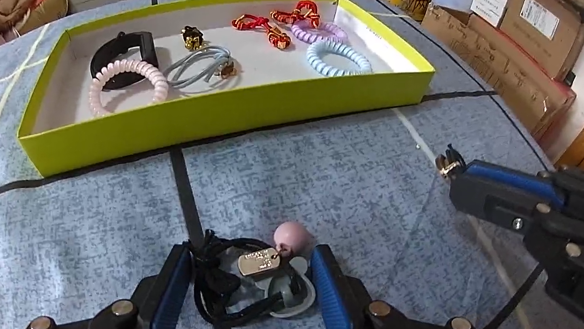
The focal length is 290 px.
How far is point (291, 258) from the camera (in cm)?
11.5
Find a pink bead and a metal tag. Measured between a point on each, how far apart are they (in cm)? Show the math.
Pink bead: at (291, 236), depth ≈ 11.9 cm
Metal tag: at (260, 262), depth ≈ 11.1 cm
Gap across the image ≈ 1.6 cm
Depth gap = 11.9 − 11.1 = 0.8 cm
Distance = √(gap across the image² + depth gap²) = √(1.6² + 0.8²) = 1.8 cm
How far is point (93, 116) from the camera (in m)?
0.17
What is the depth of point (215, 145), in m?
0.16
